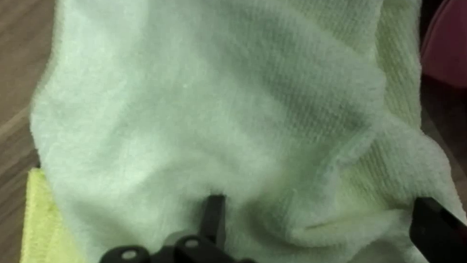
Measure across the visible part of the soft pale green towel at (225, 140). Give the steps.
True size ≈ 17.9 cm
Opposite edges: (35, 140), (431, 140)
Size in the image = 431 - 35 = 396 px
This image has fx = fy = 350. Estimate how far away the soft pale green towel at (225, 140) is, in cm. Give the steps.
Distance from the camera = focal length · true size / size in the image = 350 · 17.9 / 396 = 15.8 cm
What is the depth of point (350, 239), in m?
0.148
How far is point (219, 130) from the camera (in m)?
0.153
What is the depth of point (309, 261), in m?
0.153
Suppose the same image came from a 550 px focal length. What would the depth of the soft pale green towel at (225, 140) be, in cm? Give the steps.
Distance from the camera = focal length · true size / size in the image = 550 · 17.9 / 396 = 24.9 cm
